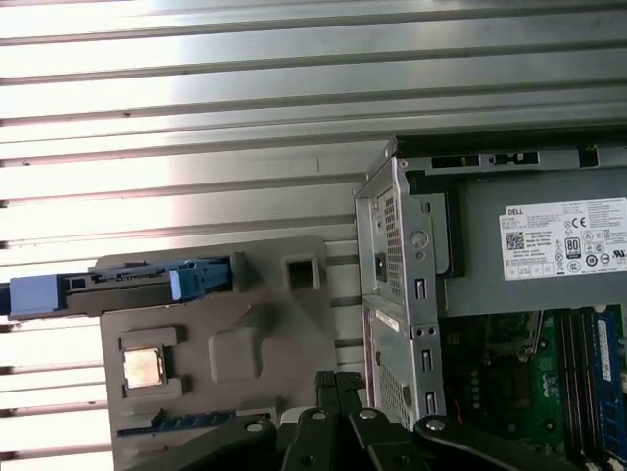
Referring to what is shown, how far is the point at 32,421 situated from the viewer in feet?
1.205

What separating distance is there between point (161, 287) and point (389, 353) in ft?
0.499

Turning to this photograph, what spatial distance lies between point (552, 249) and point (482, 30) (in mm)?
280

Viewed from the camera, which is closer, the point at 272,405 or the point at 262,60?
the point at 272,405

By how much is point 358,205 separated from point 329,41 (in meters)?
0.169

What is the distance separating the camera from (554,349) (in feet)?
1.188

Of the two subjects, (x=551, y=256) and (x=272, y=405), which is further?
(x=272, y=405)

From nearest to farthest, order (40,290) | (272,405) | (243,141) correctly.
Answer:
(40,290) < (272,405) < (243,141)

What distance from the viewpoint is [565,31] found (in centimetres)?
39.6

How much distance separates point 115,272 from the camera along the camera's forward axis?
225mm

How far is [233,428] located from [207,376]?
280mm

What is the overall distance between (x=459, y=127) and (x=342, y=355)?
255 mm

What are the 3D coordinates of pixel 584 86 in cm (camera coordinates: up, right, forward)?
(15.7, 28.0, 39.4)

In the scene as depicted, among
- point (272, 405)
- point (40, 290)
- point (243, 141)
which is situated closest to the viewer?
point (40, 290)

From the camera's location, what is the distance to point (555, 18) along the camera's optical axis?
396 mm

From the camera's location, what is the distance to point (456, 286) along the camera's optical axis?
0.725ft

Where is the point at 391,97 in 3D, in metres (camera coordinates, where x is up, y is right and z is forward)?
(0.142, 0.080, 0.388)

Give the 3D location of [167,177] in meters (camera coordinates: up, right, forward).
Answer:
(0.062, -0.141, 0.380)

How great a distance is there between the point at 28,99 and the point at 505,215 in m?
0.440

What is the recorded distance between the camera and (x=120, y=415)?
0.359 metres

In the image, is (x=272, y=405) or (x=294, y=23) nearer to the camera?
(x=272, y=405)

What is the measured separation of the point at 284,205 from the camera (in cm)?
38.1

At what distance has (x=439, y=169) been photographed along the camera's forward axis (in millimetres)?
214
